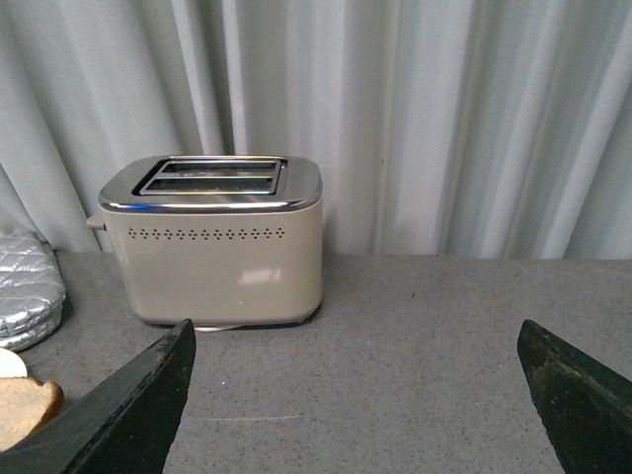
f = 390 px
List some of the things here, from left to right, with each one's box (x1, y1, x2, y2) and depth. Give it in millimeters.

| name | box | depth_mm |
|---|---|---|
| bread slice | [0, 377, 64, 452] | 348 |
| silver quilted fabric | [0, 233, 65, 350] | 518 |
| white plate | [0, 349, 28, 377] | 443 |
| grey curtain | [0, 0, 632, 258] | 566 |
| beige toaster | [99, 156, 323, 329] | 428 |

